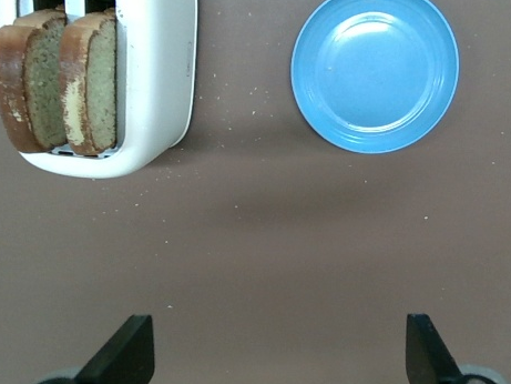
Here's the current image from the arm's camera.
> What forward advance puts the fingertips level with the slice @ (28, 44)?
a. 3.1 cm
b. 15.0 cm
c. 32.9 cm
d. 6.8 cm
b.
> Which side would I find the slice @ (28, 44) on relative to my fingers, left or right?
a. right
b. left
b.
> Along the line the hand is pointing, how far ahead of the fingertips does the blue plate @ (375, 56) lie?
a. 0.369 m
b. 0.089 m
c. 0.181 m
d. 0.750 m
a.
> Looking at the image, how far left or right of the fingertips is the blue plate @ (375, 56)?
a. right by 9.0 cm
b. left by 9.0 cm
a.
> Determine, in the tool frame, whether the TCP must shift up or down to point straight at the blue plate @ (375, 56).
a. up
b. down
a.
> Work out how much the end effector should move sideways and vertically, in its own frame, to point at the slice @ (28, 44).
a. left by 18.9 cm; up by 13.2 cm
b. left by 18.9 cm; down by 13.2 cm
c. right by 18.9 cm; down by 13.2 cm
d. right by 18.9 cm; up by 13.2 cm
a.
